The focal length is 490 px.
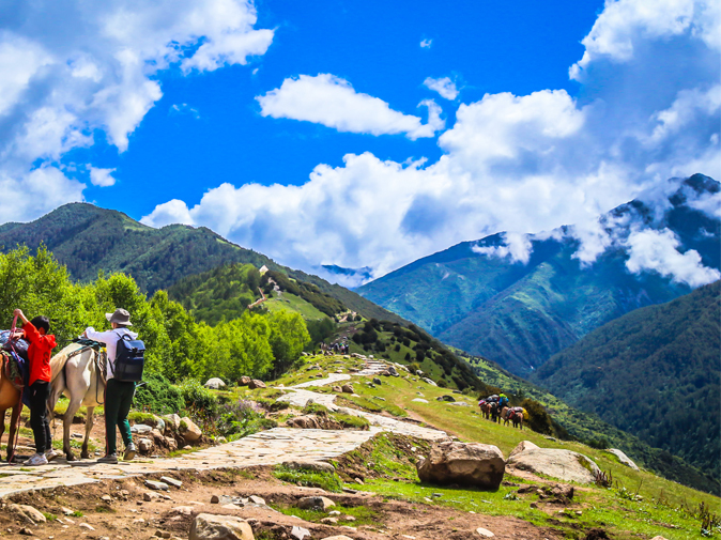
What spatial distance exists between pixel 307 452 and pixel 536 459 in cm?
1025

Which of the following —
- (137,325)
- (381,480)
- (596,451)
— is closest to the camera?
(381,480)

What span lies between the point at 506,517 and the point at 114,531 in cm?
752

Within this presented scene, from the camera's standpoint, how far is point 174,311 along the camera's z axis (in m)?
63.2

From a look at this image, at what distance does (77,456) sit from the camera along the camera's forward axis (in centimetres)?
1102

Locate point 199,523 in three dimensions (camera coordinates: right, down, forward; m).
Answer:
(-2.02, 3.18, 6.12)

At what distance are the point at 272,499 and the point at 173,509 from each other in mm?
2204

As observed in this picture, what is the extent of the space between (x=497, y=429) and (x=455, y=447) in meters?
21.4

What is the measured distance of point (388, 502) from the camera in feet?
33.8

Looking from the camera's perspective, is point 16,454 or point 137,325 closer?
point 16,454

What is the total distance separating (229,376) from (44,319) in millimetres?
60180

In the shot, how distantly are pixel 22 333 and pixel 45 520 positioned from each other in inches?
203

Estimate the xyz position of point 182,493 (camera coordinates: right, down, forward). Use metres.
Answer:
(-3.28, 4.12, 9.01)

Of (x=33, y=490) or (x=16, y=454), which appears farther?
(x=16, y=454)

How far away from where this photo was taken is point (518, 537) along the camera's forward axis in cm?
852

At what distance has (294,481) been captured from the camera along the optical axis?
11.4m

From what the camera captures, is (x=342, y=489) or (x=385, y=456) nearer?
(x=342, y=489)

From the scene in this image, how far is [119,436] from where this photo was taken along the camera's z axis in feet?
44.3

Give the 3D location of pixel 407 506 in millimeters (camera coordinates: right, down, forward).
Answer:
(957, 4861, 10055)

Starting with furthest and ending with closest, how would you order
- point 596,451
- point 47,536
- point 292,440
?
point 596,451 → point 292,440 → point 47,536

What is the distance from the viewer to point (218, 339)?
77.2 m

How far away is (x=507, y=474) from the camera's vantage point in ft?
56.9

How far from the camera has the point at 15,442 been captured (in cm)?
1023
